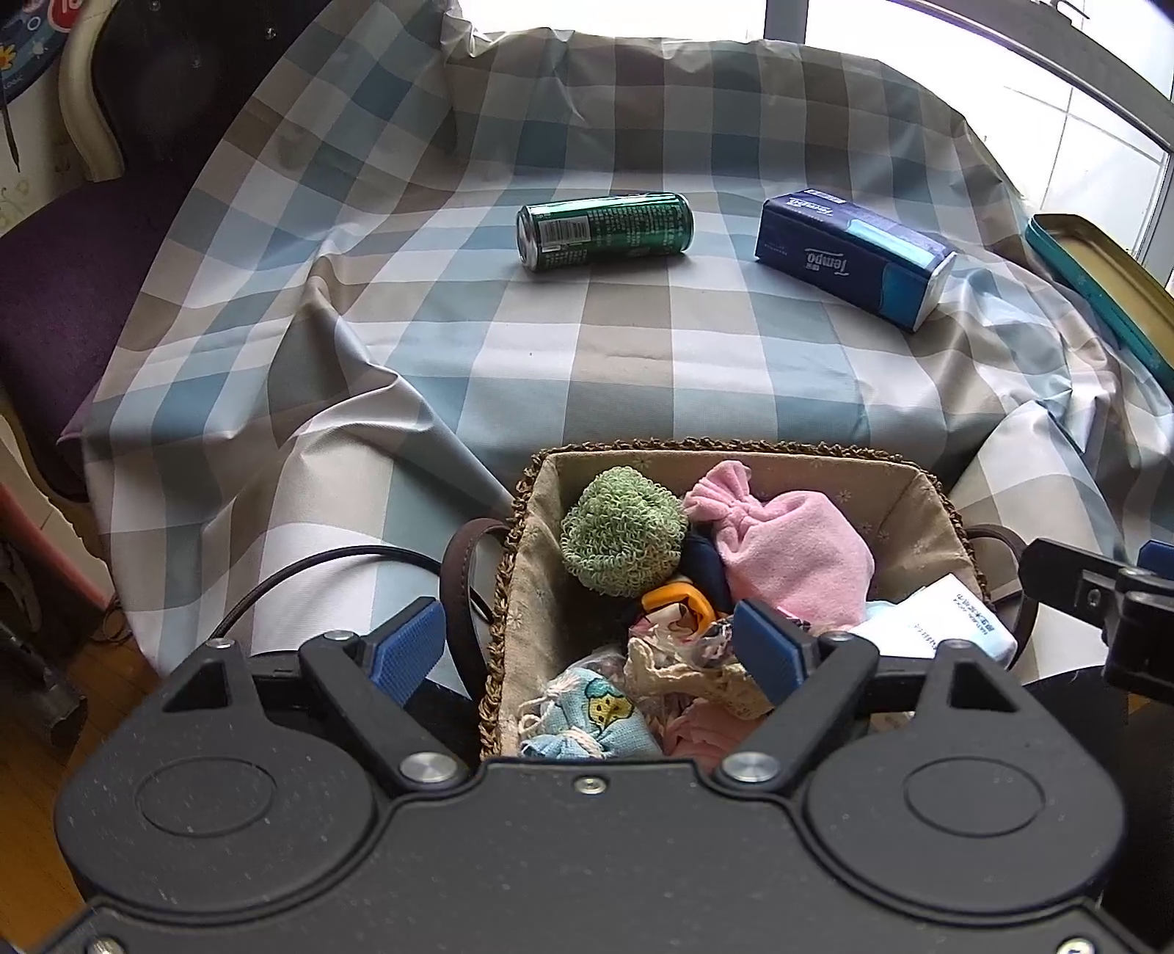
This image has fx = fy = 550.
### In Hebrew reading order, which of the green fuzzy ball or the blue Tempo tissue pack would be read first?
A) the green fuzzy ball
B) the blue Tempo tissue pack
B)

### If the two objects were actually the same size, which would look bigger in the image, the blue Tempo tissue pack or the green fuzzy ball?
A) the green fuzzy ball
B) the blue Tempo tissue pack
A)

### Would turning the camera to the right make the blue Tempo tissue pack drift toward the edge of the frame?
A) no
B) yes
A)

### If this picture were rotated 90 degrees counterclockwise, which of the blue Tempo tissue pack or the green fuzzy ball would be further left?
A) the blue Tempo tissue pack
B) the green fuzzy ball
A)

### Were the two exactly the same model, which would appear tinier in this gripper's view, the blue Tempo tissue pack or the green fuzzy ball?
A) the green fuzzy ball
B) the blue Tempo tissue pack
B)

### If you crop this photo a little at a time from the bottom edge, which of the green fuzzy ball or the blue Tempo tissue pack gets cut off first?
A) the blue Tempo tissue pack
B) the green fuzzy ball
B)

